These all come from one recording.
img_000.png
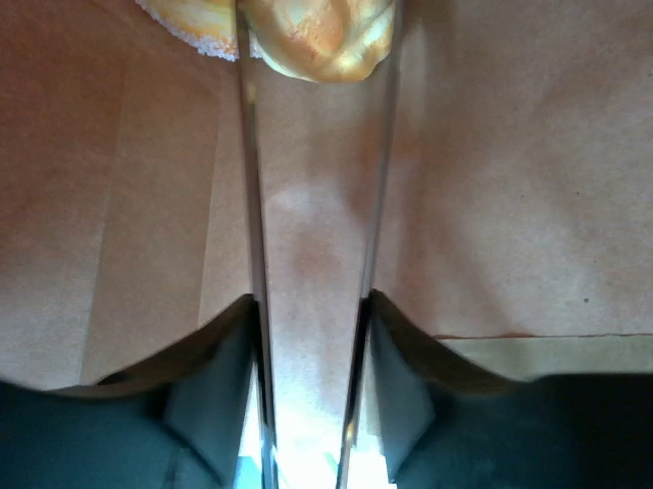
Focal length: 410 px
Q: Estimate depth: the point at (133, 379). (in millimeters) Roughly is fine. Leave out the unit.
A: 73
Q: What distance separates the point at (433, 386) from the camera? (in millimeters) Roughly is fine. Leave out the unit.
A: 62
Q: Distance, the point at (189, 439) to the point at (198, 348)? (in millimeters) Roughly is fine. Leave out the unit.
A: 23
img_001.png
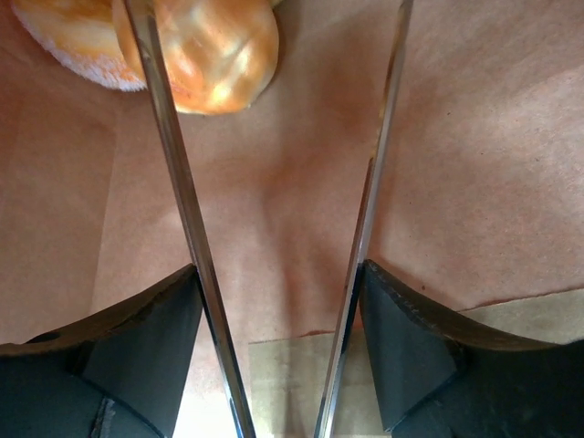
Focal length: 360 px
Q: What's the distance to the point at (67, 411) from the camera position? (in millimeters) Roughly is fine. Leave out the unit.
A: 60
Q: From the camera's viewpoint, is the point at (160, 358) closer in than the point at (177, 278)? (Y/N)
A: Y
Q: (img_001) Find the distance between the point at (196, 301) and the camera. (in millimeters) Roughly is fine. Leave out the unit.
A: 134
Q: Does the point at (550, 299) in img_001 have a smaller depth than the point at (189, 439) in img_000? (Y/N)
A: N
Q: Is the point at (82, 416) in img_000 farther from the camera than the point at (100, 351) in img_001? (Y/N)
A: N
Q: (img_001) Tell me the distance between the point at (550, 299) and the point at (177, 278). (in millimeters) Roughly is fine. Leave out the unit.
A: 120
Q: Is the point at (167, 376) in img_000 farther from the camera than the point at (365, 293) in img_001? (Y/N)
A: N
